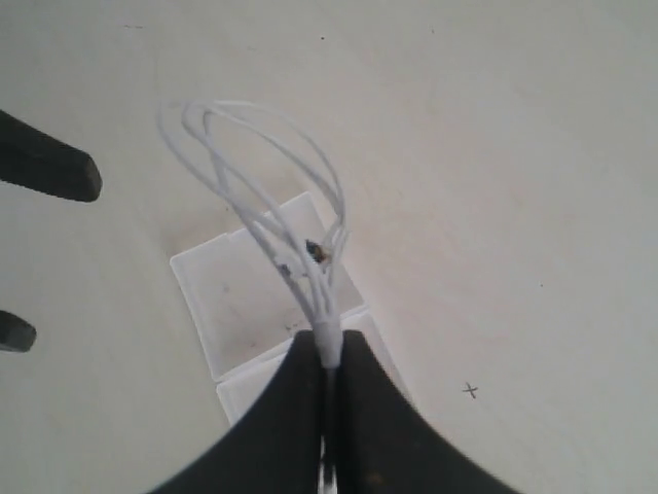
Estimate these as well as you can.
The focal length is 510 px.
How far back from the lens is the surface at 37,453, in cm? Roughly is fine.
Approximately 34 centimeters.

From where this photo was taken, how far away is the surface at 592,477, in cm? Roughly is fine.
Approximately 29 centimeters.

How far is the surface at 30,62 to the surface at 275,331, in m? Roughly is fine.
Approximately 0.36 meters.

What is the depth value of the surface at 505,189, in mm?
Approximately 362 millimeters.

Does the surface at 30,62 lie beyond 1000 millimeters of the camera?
No.

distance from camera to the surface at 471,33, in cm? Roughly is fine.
Approximately 42 centimeters.

